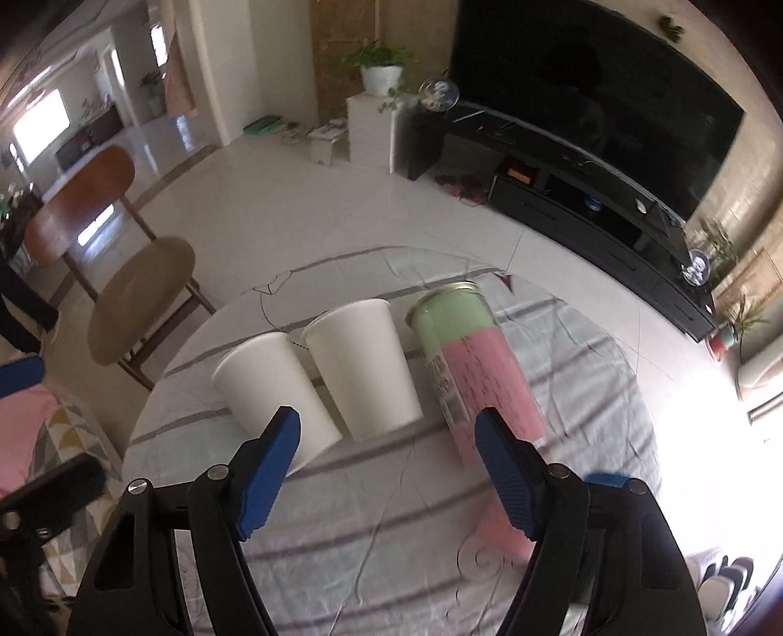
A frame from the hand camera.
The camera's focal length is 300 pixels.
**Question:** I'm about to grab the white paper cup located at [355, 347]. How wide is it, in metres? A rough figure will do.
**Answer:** 0.06 metres.

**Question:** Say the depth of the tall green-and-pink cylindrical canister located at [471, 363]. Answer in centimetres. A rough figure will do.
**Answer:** 19 centimetres.

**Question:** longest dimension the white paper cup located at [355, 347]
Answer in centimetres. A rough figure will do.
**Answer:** 9 centimetres.

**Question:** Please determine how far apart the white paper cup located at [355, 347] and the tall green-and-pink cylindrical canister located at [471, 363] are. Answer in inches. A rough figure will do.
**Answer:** 3 inches.

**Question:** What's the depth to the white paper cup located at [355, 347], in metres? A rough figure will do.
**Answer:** 0.20 metres.

